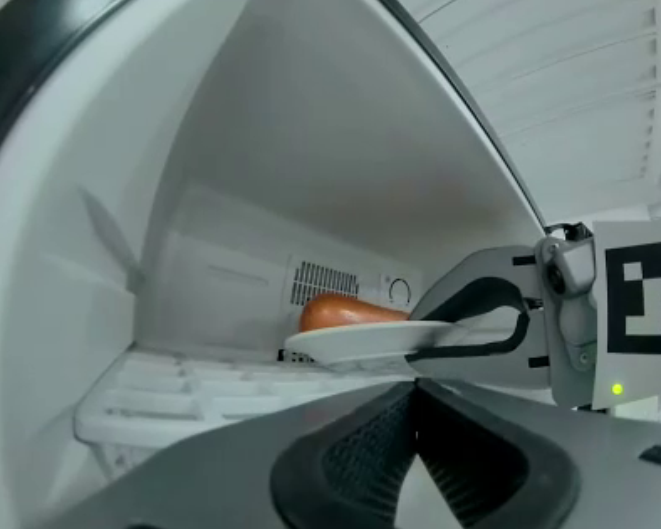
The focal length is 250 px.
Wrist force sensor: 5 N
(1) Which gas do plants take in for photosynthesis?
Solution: Carbon dioxide
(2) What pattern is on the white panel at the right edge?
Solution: It has a black and white blocky pattern, like a square marker.
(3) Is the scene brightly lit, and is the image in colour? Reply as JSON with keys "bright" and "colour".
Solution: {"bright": true, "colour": true}
(4) How far away from the viewer does the sausage seen at 348,314 sit in centimeters?
Solution: 18
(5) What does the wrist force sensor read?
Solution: 5 N
(6) Range to the surface at 542,84 in centimeters?
Solution: 119
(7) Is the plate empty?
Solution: No, there is an orange-brown object on it.
(8) More than 11 cm between the camera and the surface at 475,162? (yes/no)
Solution: Yes
